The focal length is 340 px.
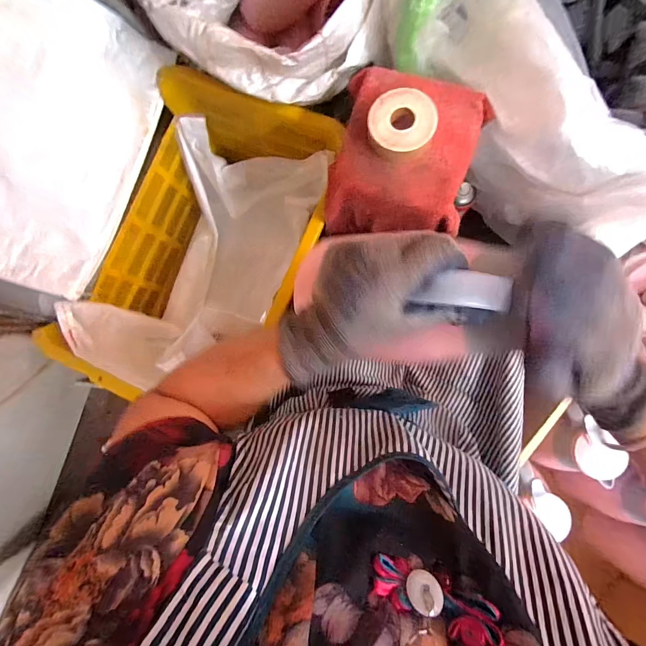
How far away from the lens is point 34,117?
2.313 ft

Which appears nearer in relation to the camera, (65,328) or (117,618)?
(117,618)

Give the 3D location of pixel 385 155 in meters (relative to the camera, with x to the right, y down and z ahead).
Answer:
(0.097, -0.262, 0.534)

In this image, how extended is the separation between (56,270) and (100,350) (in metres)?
0.180

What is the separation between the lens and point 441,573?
20.6cm

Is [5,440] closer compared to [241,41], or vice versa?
[241,41]

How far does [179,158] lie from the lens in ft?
2.642

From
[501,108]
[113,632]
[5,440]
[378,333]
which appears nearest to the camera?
[113,632]

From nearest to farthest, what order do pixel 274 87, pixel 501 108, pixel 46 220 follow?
pixel 501 108
pixel 274 87
pixel 46 220

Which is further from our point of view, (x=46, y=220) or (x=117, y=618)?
(x=46, y=220)

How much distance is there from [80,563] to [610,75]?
1010 millimetres

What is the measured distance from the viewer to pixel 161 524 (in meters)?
0.166

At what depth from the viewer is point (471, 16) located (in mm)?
546

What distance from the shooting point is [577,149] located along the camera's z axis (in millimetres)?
468

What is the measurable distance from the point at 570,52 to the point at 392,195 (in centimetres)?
29.3

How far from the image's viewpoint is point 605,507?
714 millimetres

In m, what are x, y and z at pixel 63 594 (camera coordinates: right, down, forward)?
(-0.107, 0.112, 0.141)

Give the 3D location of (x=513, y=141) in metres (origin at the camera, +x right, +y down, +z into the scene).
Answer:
(0.307, -0.293, 0.551)

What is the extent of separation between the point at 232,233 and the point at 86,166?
321mm

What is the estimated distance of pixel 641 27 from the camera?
58.4cm

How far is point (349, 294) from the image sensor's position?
0.231 meters

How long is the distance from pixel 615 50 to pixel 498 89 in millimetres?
310

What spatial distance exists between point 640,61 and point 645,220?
33.8cm
